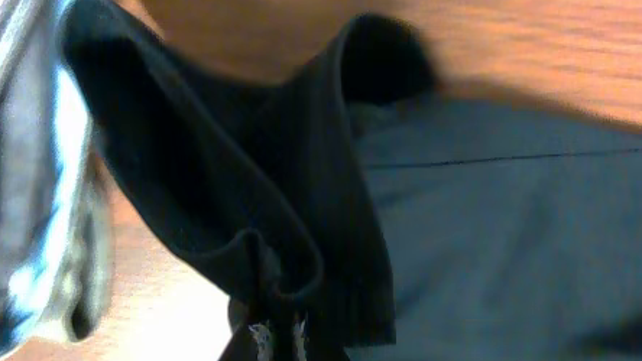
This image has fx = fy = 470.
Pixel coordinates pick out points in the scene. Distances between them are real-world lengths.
- how far between the spot at pixel [486, 68] and the spot at pixel [505, 165]
- About 41 mm apart.
- Estimate how far from the lens the spot at pixel [628, 290] is.
- That's 201 mm.
- How far is the spot at pixel [505, 165] from me, looking through this camera?
- It's roughly 199 mm from the lens.
- Let me know the depth of the spot at pixel [343, 15].
- The camera is 192 mm from the spot at pixel [343, 15].
- Which has more distance from the camera: the spot at pixel [22, 162] or the spot at pixel [573, 18]?
- It's the spot at pixel [573, 18].
